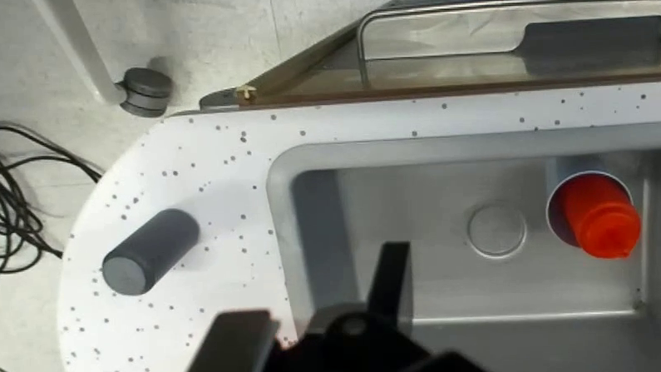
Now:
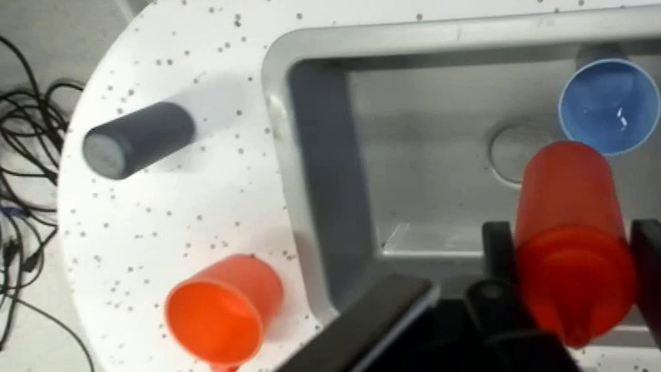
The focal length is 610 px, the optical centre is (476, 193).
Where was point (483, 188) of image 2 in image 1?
[464, 261]
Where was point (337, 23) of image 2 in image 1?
[338, 139]
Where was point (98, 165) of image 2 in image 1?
[120, 285]
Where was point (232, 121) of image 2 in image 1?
[236, 224]
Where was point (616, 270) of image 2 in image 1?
moved
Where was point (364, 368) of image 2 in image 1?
on the gripper
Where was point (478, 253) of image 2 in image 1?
[461, 317]
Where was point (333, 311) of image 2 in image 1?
out of view
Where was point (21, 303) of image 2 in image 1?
out of view
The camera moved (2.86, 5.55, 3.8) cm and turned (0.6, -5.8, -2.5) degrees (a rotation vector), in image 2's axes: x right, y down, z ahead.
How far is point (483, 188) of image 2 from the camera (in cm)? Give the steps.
In image 1: (464, 261)
Lens distortion: small
With the camera's turn undone = (464, 261) rotated by (-0.6, 5.8, 2.5) degrees = (523, 268)
Disparity in y = 268 − 188 = 80 px
Pixels from centre = 268 − 193 = 75 px
Depth = (focal length × move down − pixels from centre × move ahead) ÷ disparity = (610 × 5.55 − 75 × 3.8) ÷ 80 = (3385.5 − 285) ÷ 80 = 3100.5 ÷ 80 = 38.8 cm
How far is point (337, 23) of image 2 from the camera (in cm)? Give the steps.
In image 1: (338, 139)
Lens distortion: small
With the camera's turn undone = (338, 139) rotated by (-0.6, 5.8, 2.5) degrees = (404, 142)
Disparity in y = 142 − 23 = 119 px
Pixels from centre = 142 − 193 = -51 px
Depth = (focal length × move down − pixels from centre × move ahead) ÷ disparity = (610 × 5.55 − (-51) × 3.8) ÷ 119 = (3385.5 − (-193.8)) ÷ 119 = 3579.3 ÷ 119 = 30.1 cm
